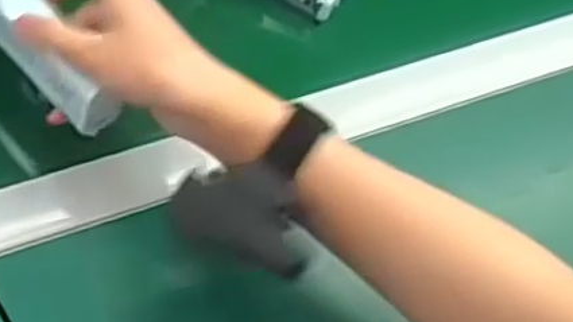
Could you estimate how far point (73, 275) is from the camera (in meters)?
0.47

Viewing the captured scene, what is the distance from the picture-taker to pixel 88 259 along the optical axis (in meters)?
0.47

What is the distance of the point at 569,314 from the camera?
1.351 ft

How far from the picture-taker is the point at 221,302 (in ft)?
1.56

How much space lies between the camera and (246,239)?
42.3cm

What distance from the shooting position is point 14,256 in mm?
469

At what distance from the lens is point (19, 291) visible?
46.8 centimetres

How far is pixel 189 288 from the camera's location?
18.84 inches

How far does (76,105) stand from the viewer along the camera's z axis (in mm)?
485
